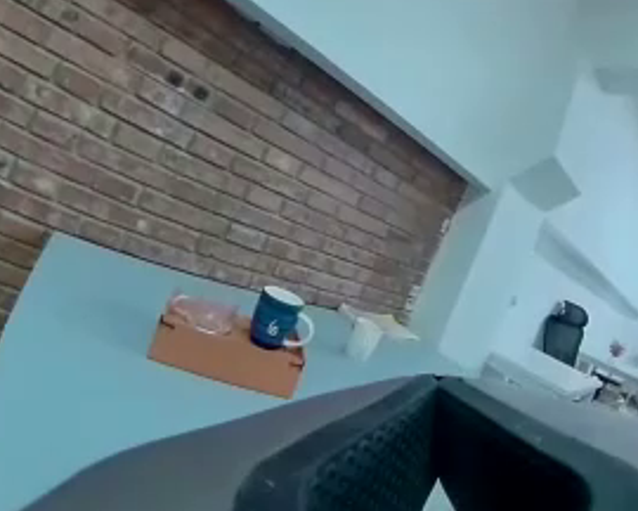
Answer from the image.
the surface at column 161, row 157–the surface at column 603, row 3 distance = 192.5 centimeters.
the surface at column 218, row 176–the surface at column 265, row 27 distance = 41.1 centimeters.
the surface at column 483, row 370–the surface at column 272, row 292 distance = 130.3 centimeters.
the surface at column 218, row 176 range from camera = 95.2 centimeters.
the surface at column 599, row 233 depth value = 192.9 centimeters.
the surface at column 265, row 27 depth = 85.7 centimeters.
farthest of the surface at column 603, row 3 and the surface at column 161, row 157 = The surface at column 603, row 3.
